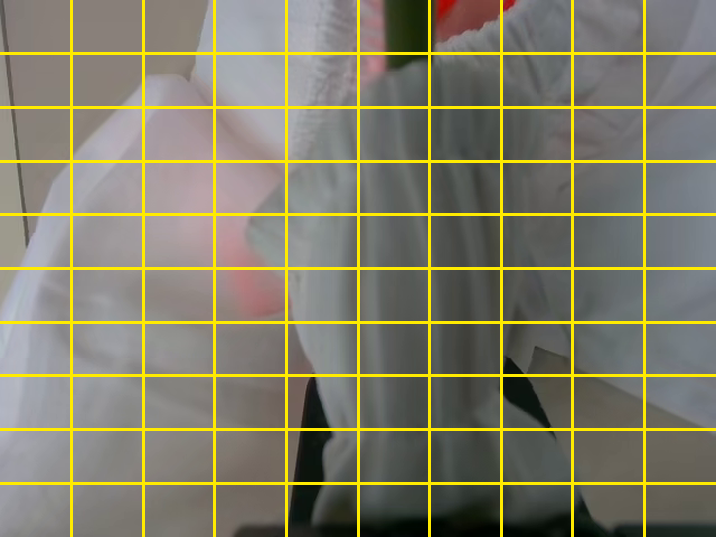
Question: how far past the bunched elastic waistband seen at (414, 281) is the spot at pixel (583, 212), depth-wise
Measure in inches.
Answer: I'd say 2.1 in.

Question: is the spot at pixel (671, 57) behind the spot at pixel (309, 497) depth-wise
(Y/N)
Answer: Y

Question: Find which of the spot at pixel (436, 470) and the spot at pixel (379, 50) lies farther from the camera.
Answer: The farther one is the spot at pixel (379, 50).

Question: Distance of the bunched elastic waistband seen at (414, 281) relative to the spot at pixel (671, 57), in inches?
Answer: I get 3.4 in.

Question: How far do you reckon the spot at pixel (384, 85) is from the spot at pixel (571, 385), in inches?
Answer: Estimated: 4.1 in.

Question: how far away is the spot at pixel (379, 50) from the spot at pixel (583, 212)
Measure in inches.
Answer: Approximately 2.6 in.

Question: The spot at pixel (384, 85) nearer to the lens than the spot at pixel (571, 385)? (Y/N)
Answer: Y

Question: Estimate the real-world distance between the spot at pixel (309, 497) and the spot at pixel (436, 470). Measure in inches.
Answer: Approximately 0.7 in.

